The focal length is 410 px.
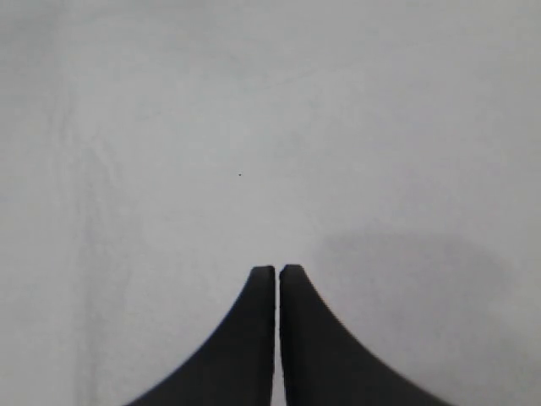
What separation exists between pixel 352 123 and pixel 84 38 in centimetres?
26.4

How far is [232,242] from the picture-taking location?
23.4 cm

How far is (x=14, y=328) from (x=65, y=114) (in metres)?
0.167

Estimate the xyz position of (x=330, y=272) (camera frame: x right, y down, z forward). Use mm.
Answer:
(30, 45, 218)

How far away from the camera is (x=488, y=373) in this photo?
0.599 ft

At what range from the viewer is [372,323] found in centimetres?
20.0

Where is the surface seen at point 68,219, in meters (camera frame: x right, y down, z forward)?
(-0.123, 0.020, 0.253)

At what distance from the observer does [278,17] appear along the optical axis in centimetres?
38.4

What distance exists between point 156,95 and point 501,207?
0.250 meters

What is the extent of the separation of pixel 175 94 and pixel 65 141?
0.281ft

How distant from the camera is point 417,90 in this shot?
307 millimetres

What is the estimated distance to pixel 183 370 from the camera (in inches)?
2.99

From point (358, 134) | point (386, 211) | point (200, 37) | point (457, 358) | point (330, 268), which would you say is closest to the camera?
point (457, 358)

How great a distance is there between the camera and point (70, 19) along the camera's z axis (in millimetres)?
408

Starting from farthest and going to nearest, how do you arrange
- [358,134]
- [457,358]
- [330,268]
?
[358,134] > [330,268] > [457,358]

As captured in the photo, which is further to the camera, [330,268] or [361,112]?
[361,112]

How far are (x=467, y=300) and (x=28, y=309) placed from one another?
222 millimetres

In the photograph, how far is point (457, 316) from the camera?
19.9cm

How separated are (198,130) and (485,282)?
0.660 ft

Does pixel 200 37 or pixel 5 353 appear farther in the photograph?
pixel 200 37

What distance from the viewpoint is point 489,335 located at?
0.633 feet

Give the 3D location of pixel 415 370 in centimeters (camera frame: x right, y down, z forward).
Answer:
(6.3, 8.1, 18.5)
